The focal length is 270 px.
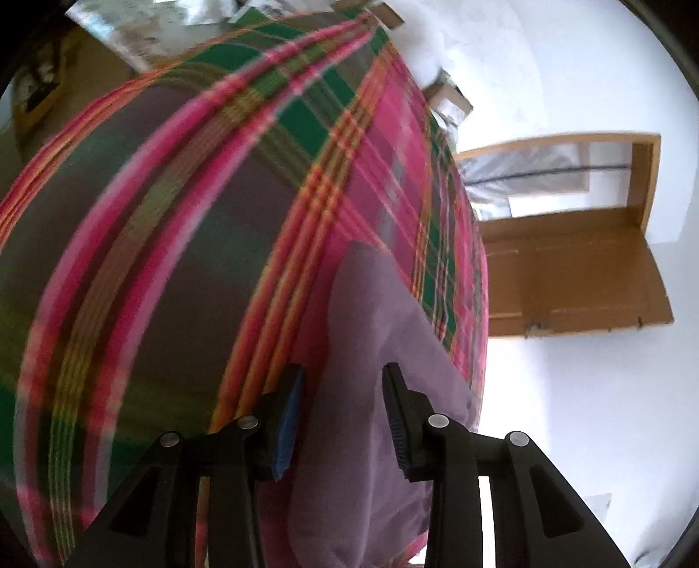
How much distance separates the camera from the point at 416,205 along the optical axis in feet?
0.92

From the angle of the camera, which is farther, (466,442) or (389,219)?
(389,219)

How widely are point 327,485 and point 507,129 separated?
1587 millimetres

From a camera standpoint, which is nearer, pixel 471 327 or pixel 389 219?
pixel 389 219

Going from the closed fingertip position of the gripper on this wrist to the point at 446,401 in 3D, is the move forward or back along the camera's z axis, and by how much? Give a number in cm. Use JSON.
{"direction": "forward", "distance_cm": 6.3}

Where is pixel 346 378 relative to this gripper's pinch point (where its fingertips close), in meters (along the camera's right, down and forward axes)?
(-0.001, 0.003, -0.004)

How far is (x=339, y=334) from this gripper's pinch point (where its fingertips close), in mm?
19

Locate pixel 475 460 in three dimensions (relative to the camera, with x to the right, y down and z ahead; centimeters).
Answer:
(3.5, 4.5, 5.9)

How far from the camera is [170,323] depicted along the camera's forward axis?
0.259 feet

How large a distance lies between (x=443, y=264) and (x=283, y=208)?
0.864 ft

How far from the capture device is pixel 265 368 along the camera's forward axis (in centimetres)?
11.2

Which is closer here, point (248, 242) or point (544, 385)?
point (248, 242)

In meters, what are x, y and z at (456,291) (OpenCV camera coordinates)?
(0.164, -0.013, 0.388)

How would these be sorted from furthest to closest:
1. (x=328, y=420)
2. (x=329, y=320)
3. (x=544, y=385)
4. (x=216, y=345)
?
(x=544, y=385)
(x=329, y=320)
(x=328, y=420)
(x=216, y=345)

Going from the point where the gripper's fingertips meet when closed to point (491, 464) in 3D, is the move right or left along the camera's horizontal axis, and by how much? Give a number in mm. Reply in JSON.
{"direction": "right", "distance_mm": 44}

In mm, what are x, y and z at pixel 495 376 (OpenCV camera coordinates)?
(964, 505, 1539)

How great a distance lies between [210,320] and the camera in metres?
0.09

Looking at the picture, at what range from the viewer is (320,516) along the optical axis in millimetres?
90

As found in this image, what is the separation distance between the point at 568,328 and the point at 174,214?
1743 mm

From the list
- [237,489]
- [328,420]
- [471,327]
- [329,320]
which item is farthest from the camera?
[471,327]

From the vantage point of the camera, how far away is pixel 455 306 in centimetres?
37.8

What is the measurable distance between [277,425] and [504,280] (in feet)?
6.14

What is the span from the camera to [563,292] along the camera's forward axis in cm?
129.4

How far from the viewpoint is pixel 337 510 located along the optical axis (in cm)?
9.2

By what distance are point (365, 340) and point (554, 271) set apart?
6.092 ft

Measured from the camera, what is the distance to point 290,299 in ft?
0.42

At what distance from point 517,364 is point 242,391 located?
5.996 feet
